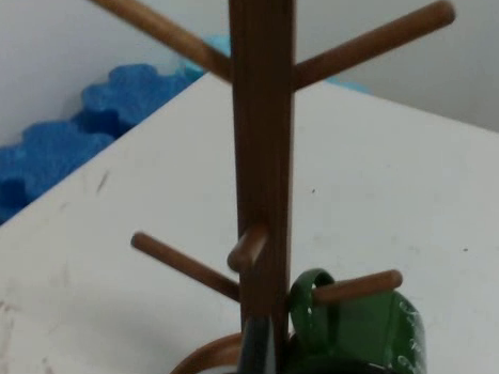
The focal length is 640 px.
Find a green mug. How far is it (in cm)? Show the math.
Position in the image: (356, 355)
Edge pixels: (289, 345), (425, 360)
Size in the image = sqrt((425 - 289)^2 + (360 - 345)^2) = 137 px
Physical size ≈ 7.2 cm
Distance = focal length * physical size / size in the image = 640 * 7.2 / 137 = 33.6 cm
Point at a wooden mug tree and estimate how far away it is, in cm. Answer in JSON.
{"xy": [261, 72], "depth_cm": 23.4}
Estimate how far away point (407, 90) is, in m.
1.10
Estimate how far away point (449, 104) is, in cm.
108.8
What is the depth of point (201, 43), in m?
0.24
